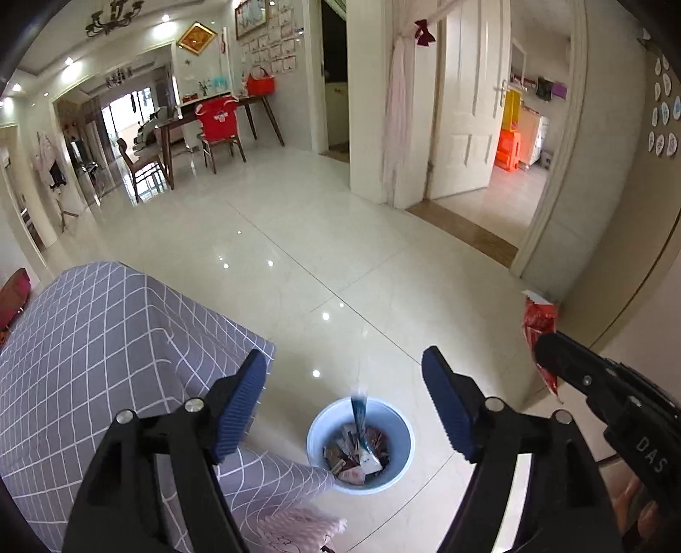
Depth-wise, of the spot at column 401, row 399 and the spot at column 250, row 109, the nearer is the spot at column 401, row 399.
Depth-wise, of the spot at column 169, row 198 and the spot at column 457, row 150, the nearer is the spot at column 457, row 150.
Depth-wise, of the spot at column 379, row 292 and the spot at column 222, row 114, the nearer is the spot at column 379, row 292.
